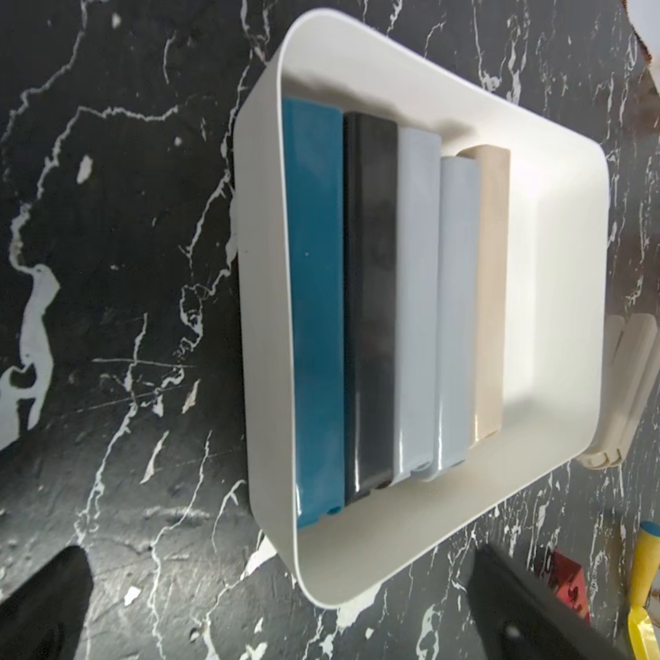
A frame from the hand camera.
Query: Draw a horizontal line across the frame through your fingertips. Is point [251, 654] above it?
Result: no
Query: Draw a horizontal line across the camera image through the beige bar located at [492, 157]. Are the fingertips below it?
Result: yes
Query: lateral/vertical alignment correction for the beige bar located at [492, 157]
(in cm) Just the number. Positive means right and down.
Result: [9.5, -7.8]
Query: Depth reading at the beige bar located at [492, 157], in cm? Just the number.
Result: 17.7
